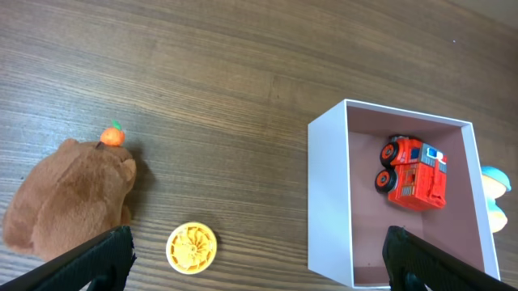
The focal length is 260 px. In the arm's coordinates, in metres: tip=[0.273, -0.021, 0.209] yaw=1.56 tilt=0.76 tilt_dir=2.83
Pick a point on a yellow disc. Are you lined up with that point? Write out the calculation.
Yellow disc: at (191, 246)
Where the gripper would land, going straight down: (206, 224)
Error right in the picture ≈ -0.016 m
Error up in the picture ≈ -0.022 m
Picture right, in the arm's axes = (cos(yaw), sin(yaw)) = (cos(1.56), sin(1.56)) = (0.011, 1.000)
Picture up, in the arm's axes = (-sin(yaw), cos(yaw)) = (-1.000, 0.011)
Move = error right * picture right + error up * picture up = -0.016 * (0.011, 1.000) + (-0.022) * (-1.000, 0.011) = (0.022, -0.016) m
Target = tip + move = (0.273, -0.021) + (0.022, -0.016) = (0.295, -0.037) m
Distance to move = sqrt(0.022^2 + (-0.016)^2) = 0.027 m
Lined up (within 0.02 m)? 0.027 >= 0.02, so no
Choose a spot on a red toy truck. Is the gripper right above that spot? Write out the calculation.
Red toy truck: at (413, 178)
Where the gripper would land, going straight down: (206, 224)
Error right in the picture ≈ 0.255 m
Error up in the picture ≈ 0.058 m
Picture right, in the arm's axes = (cos(yaw), sin(yaw)) = (cos(1.56), sin(1.56)) = (0.011, 1.000)
Picture up, in the arm's axes = (-sin(yaw), cos(yaw)) = (-1.000, 0.011)
Move = error right * picture right + error up * picture up = 0.255 * (0.011, 1.000) + 0.058 * (-1.000, 0.011) = (-0.055, 0.256) m
Target = tip + move = (0.273, -0.021) + (-0.055, 0.256) = (0.218, 0.235) m
Distance to move = sqrt((-0.055)^2 + 0.256^2) = 0.262 m
Lined up (within 0.02 m)? 0.262 >= 0.02, so no
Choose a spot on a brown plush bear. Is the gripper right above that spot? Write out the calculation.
Brown plush bear: at (67, 207)
Where the gripper would land, going straight down: (206, 224)
Error right in the picture ≈ -0.113 m
Error up in the picture ≈ 0.014 m
Picture right, in the arm's axes = (cos(yaw), sin(yaw)) = (cos(1.56), sin(1.56)) = (0.011, 1.000)
Picture up, in the arm's axes = (-sin(yaw), cos(yaw)) = (-1.000, 0.011)
Move = error right * picture right + error up * picture up = -0.113 * (0.011, 1.000) + 0.014 * (-1.000, 0.011) = (-0.015, -0.113) m
Target = tip + move = (0.273, -0.021) + (-0.015, -0.113) = (0.258, -0.134) m
Distance to move = sqrt((-0.015)^2 + (-0.113)^2) = 0.114 m
Lined up (within 0.02 m)? 0.114 >= 0.02, so no
